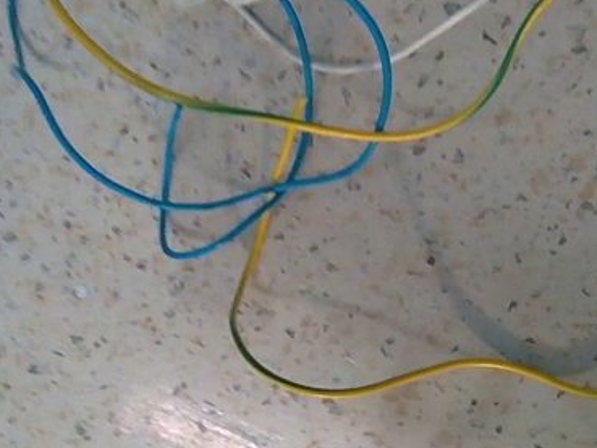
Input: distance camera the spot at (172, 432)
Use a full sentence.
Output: In camera coordinates, the spot at (172, 432) has a depth of 170 mm.
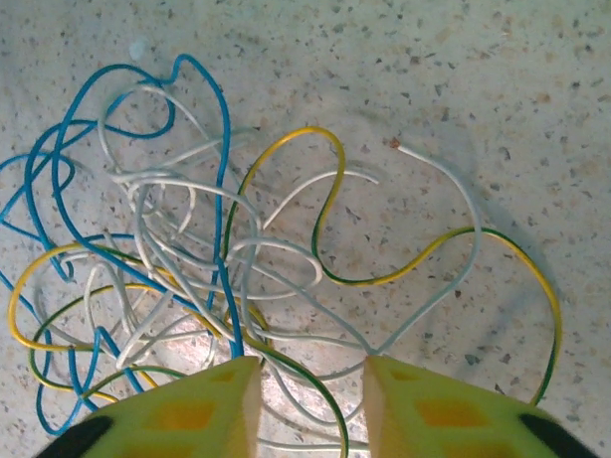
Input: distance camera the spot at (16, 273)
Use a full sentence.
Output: In camera coordinates, the spot at (16, 273) has a depth of 174 mm.
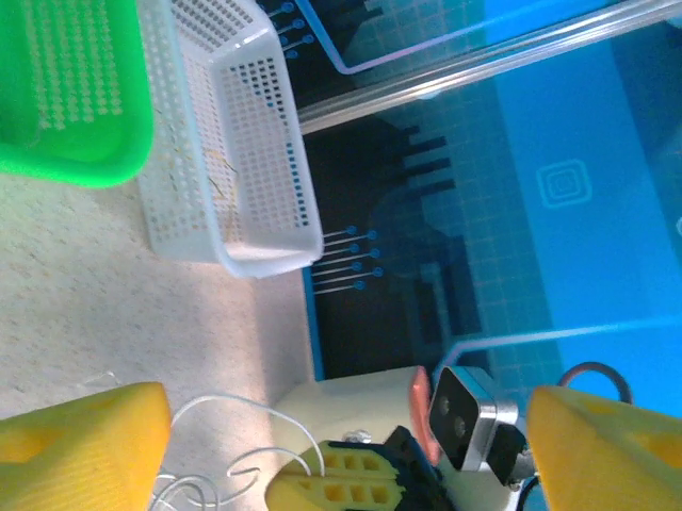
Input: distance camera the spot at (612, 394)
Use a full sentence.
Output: In camera coordinates, the spot at (612, 394) has a depth of 629 mm.
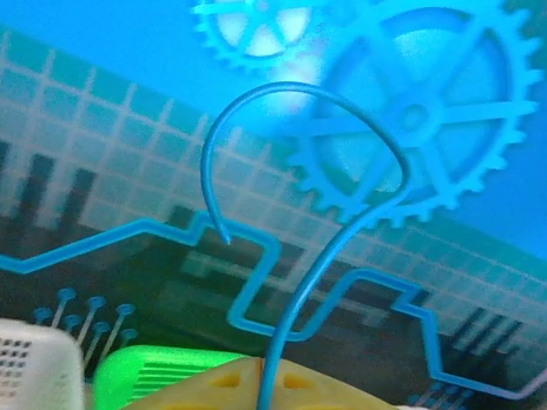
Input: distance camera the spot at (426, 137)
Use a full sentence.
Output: In camera coordinates, the spot at (426, 137) has a depth of 523 mm.
